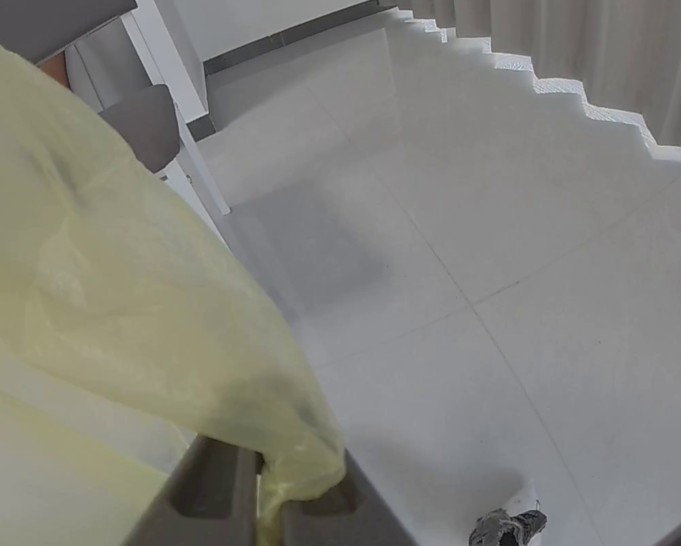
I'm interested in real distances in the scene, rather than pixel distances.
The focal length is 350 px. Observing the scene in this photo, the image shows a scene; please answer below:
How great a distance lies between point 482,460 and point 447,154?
0.752 metres

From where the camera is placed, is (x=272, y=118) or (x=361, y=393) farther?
(x=272, y=118)

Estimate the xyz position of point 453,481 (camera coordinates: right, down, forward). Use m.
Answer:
(0.185, 0.327, 0.533)

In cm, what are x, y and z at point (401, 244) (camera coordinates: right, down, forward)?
(13.9, -6.1, 81.5)

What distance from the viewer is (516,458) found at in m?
0.532

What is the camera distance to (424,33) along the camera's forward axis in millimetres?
1507

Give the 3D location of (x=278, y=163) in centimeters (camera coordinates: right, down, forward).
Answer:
(-19.4, -35.0, 109.2)

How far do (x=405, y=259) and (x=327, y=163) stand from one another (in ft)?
1.407

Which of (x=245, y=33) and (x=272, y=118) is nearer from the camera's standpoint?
(x=272, y=118)

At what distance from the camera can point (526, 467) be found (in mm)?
520

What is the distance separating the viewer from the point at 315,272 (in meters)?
0.818

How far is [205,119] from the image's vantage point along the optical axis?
4.085ft

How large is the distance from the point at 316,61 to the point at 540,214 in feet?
4.246

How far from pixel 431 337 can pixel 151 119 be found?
24.69 inches

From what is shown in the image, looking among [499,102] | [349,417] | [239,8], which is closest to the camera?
[349,417]

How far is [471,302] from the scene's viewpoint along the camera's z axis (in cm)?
70.3

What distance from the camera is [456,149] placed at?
96.4cm

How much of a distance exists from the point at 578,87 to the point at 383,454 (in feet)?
3.994

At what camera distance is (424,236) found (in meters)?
0.816

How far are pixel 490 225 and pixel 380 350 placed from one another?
0.377m

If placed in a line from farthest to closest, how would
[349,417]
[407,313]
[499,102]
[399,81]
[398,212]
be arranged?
1. [399,81]
2. [499,102]
3. [398,212]
4. [407,313]
5. [349,417]

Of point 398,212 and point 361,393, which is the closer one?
point 361,393

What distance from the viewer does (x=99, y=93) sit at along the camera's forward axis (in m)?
0.957
